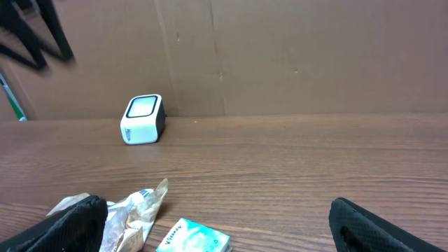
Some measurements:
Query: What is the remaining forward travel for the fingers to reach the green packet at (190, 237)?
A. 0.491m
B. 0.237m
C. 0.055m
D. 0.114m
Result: D. 0.114m
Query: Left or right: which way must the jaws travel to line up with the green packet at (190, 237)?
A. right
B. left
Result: B. left
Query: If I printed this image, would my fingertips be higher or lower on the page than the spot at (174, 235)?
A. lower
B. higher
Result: B. higher
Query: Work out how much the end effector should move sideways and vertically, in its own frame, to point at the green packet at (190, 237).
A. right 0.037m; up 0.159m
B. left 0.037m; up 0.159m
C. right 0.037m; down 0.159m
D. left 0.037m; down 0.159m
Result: D. left 0.037m; down 0.159m
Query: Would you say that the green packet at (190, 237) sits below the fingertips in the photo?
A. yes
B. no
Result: A. yes
